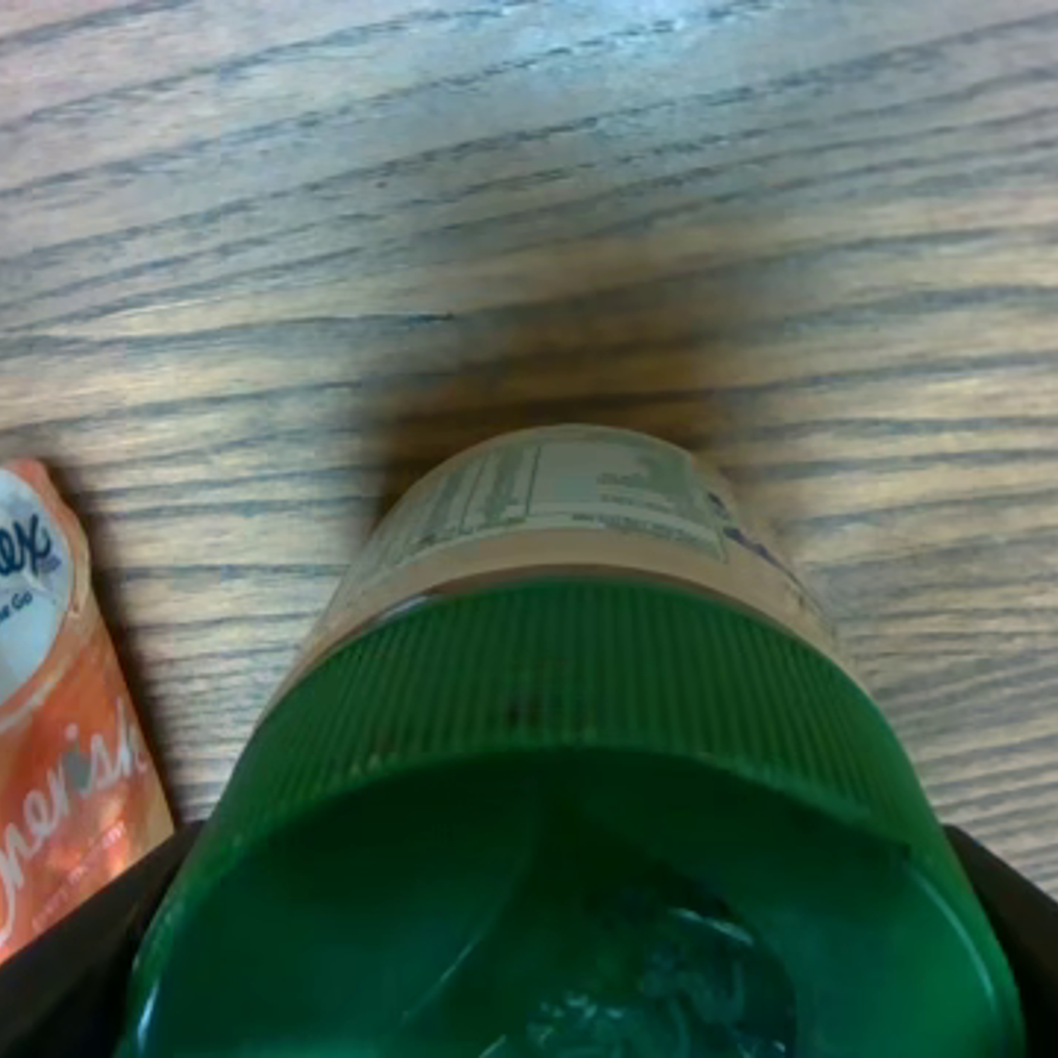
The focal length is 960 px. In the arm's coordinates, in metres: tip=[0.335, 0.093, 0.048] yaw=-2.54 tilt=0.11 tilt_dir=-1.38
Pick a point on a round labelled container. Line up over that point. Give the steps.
Round labelled container: at (574, 841)
Spot straight below the gripper: (574, 633)
Error right in the picture ≈ -0.002 m
Error up in the picture ≈ 0.026 m, after correcting for the viewing angle (in raw pixels, the point is below the landing spot)
Picture right, in the arm's axes = (cos(yaw), sin(yaw)) = (cos(-2.54), sin(-2.54)) = (-0.824, -0.566)
Picture up, in the arm's axes = (-sin(yaw), cos(yaw)) = (0.566, -0.824)
Move = error right * picture right + error up * picture up = -0.002 * (-0.824, -0.566) + 0.026 * (0.566, -0.824) = (0.016, -0.020) m
Target = tip + move = (0.335, 0.093) + (0.016, -0.020) = (0.351, 0.073) m
Distance to move = sqrt(0.016^2 + (-0.020)^2) = 0.026 m
Already lined up (within 0.02 m)? 0.026 >= 0.02, so no
